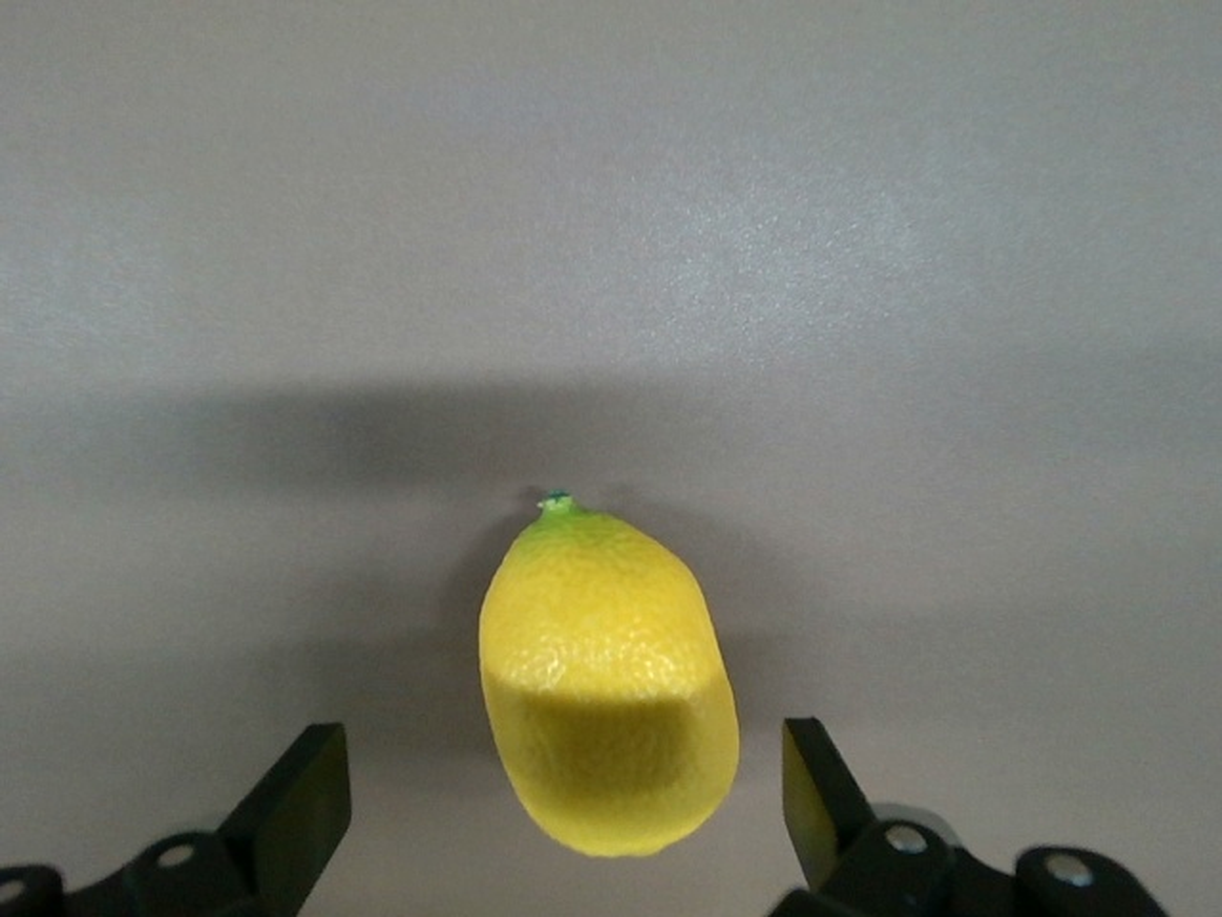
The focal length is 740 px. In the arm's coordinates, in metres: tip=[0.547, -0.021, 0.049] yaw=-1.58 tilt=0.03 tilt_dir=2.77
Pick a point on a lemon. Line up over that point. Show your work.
Lemon: at (608, 677)
Where the gripper would land: (566, 730)
Gap right in the picture ≈ 0.009 m
Gap up in the picture ≈ 0.013 m
Picture right, in the arm's axes = (cos(yaw), sin(yaw)) = (cos(-1.58), sin(-1.58)) = (-0.009, -1.000)
Picture up, in the arm's axes = (-sin(yaw), cos(yaw)) = (1.000, -0.009)
Move = gap right × picture right + gap up × picture up = 0.009 × (-0.009, -1.000) + 0.013 × (1.000, -0.009) = (0.013, -0.009) m
New position = tip + move = (0.547, -0.021) + (0.013, -0.009) = (0.560, -0.030) m
Length of the move = √(0.013² + (-0.009)²) = 0.016 m
Lined up before the move (within 0.02 m)? 0.016 < 0.02, so yes
